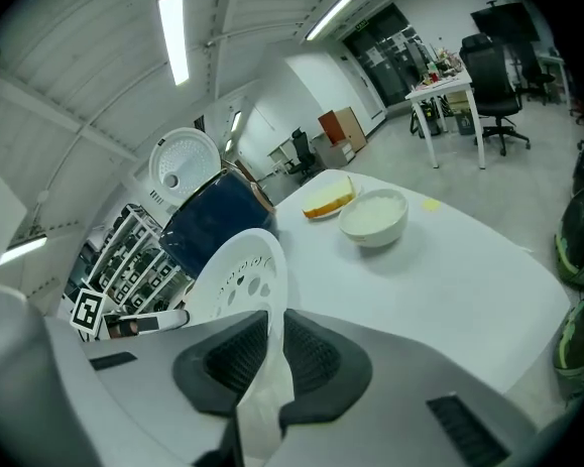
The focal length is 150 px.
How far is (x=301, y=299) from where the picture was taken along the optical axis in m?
0.22

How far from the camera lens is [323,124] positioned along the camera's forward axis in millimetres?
2684

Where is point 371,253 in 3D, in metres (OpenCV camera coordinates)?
(0.113, 0.028, 0.205)

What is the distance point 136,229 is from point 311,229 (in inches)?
126.67

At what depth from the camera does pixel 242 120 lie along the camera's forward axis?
4082 millimetres

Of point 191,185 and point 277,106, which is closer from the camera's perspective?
point 191,185

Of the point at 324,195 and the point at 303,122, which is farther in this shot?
the point at 303,122

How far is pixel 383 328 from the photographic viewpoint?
5.04 inches

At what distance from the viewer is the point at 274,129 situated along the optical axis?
145.75 inches

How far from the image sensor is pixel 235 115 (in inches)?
137.27

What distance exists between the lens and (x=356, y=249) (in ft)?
0.75

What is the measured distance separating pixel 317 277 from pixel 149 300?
11.649 feet

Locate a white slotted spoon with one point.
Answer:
(248, 276)

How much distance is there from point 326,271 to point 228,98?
416.3cm

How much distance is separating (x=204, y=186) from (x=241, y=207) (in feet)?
0.28

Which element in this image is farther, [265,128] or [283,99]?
[265,128]

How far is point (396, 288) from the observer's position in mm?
149

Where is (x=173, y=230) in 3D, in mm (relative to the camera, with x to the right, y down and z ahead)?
(-215, -6, 232)
